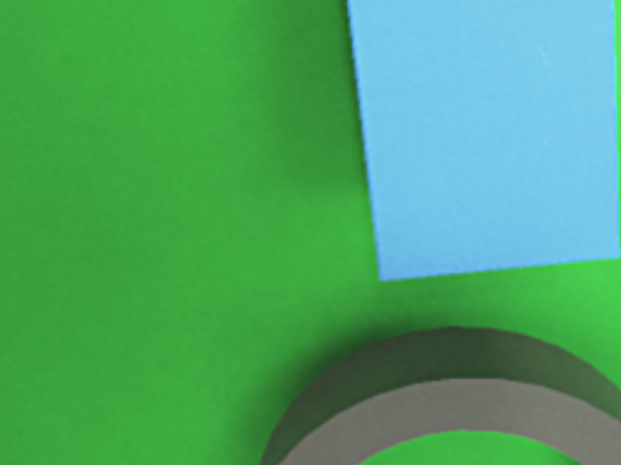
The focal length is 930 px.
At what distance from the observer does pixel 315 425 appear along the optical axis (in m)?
0.199

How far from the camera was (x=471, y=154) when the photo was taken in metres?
0.147

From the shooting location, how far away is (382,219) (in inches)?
5.98

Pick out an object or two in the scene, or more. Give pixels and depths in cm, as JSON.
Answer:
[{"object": "block", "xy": [480, 17], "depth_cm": 13.9}]

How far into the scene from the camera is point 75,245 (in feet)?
0.696

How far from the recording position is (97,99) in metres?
0.200

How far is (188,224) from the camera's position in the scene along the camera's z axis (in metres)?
0.208
